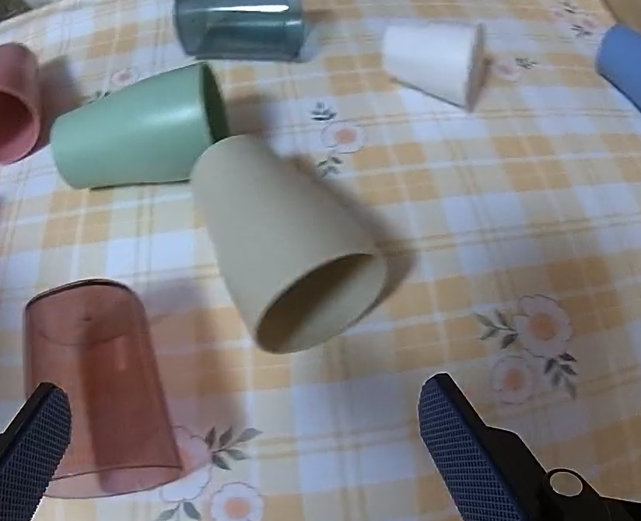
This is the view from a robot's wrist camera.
Tell which is farther away: the dark teal cup at 237,19 or the beige cup at 288,244. -> The dark teal cup.
What depth does the camera see the white cup at 436,63 at (cm)? -> 30.4cm.
What's the range from the camera to the spot at 9,89 (cm)? -> 27.3cm.
